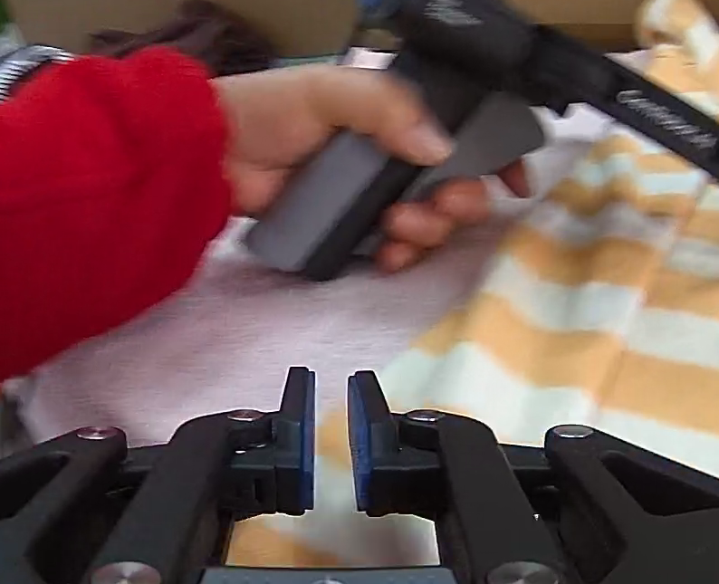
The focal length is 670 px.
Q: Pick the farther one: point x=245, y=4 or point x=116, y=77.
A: Point x=245, y=4 is more distant.
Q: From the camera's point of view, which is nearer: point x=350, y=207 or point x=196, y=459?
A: Point x=196, y=459, I think.
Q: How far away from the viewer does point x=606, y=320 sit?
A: Close to 228 mm.
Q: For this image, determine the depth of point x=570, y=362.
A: Somewhere near 215 mm.
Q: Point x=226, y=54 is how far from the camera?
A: I'd estimate 647 mm.
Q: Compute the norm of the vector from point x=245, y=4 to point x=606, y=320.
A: About 612 mm apart.
